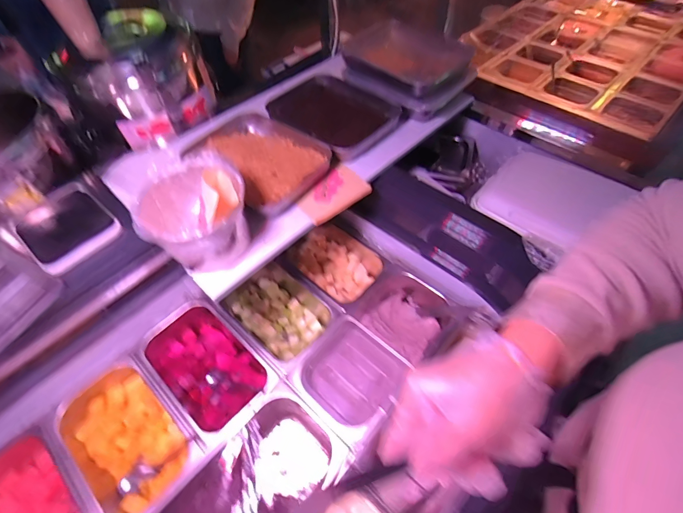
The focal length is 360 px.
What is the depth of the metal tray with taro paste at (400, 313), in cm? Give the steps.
Endpoints: (372, 287), (436, 338)
Real size ≈ 16.9 cm
Apparent size = √((436 - 372)² + (338 - 287)²) = 82 px
Distance = focal length × real size / apparent size = 360 × 16.9 / 82 = 74.2 cm
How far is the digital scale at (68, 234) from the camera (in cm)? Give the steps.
Endpoints: (33, 256), (102, 203)
Real size ≈ 15.3 cm
Apparent size = √((102 - 33)² + (256 - 203)²) = 87 px
Distance = focal length × real size / apparent size = 360 × 15.3 / 87 = 63.3 cm
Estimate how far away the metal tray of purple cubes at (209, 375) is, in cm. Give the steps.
Endpoints: (164, 319), (243, 409)
Real size ≈ 22.9 cm
Apparent size = √((243 - 164)² + (409 - 319)²) = 120 px
Distance = focal length × real size / apparent size = 360 × 22.9 / 120 = 68.7 cm
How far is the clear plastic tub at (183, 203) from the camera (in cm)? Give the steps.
Endpoints: (131, 209), (243, 209)
Real size ≈ 17.3 cm
Apparent size = 243 - 131 = 112 px
Distance = focal length × real size / apparent size = 360 × 17.3 / 112 = 55.6 cm
